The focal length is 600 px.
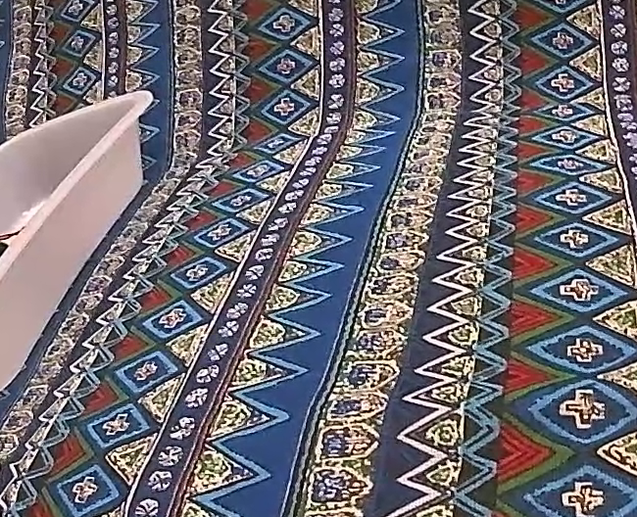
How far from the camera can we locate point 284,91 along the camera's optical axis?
46.6 centimetres

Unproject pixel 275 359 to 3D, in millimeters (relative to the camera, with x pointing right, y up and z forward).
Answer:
(-19, -44, 266)

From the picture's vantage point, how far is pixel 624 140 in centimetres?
32.9

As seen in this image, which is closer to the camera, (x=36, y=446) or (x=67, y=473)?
(x=67, y=473)

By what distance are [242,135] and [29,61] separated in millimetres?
278

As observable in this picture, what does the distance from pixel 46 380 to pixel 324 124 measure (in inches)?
10.32

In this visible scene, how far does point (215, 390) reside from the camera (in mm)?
264

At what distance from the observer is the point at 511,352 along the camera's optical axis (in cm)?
22.6

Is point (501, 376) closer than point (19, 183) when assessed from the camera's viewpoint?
Yes

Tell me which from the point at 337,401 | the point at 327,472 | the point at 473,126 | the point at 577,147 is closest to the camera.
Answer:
the point at 327,472

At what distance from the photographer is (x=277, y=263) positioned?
0.326 meters

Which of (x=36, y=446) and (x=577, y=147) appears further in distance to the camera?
(x=577, y=147)

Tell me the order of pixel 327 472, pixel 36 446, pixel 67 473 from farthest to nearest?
pixel 36 446 > pixel 67 473 > pixel 327 472

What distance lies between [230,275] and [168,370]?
6.9 centimetres

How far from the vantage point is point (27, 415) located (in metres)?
0.304

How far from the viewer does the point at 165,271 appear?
0.363 m

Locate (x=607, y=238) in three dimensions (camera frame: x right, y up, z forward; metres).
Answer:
(0.136, 0.014, 0.265)

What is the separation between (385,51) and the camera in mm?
441

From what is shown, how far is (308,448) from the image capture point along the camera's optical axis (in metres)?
0.219

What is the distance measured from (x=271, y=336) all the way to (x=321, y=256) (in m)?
0.058

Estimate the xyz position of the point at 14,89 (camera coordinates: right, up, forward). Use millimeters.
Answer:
(-318, 190, 550)

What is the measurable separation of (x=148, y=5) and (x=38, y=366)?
0.325 meters

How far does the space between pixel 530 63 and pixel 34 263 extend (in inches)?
13.99
